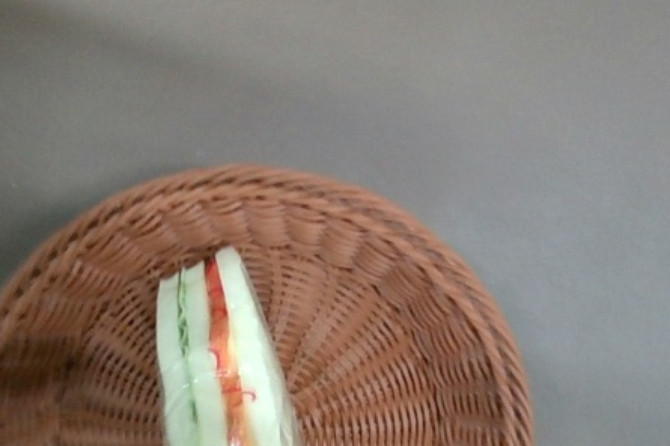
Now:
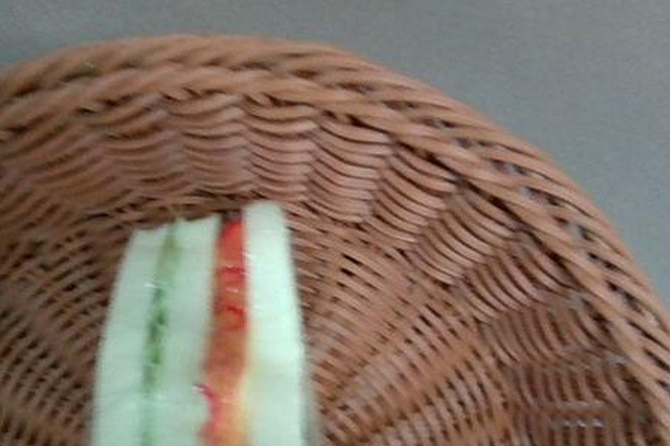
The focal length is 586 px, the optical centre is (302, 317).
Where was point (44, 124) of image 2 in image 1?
[102, 239]
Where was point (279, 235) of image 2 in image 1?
[237, 265]
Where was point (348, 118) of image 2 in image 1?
[256, 197]
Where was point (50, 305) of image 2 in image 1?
[121, 335]
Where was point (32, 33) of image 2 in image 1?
[75, 185]
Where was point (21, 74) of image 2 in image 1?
[88, 218]
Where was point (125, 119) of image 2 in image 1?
[142, 226]
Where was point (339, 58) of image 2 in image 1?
[243, 168]
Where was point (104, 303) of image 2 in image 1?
[151, 326]
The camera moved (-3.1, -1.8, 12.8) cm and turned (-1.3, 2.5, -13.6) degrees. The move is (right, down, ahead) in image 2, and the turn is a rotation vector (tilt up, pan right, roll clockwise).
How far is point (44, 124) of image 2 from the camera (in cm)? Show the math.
Same point in image 1: (102, 239)
Lens distortion: small
Without the rotation = (102, 239) rotated by (1.3, -2.5, 13.6) degrees = (99, 175)
Parallax in x = 99 − 44 = 55 px
Pixels from centre = 99 − 302 = -203 px
Depth = (focal length × move right − pixels from centre × move ahead) ÷ parallax = (586 × (-3.1) − (-203) × 12.8) ÷ 55 = (-1816.6 − (-2598.4)) ÷ 55 = 781.8 ÷ 55 = 14.2 cm
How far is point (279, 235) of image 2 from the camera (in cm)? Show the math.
Same point in image 1: (237, 265)
Lens distortion: small
Without the rotation = (237, 265) rotated by (1.3, -2.5, 13.6) degrees = (227, 234)
Parallax in x = 227 − 279 = -52 px
Pixels from centre = 227 − 302 = -75 px
Depth = (focal length × move right − pixels from centre × move ahead) ÷ parallax = (586 × (-3.1) − (-75) × 12.8) ÷ (-52) = (-1816.6 − (-960)) ÷ (-52) = -856.6 ÷ (-52) = 16.5 cm
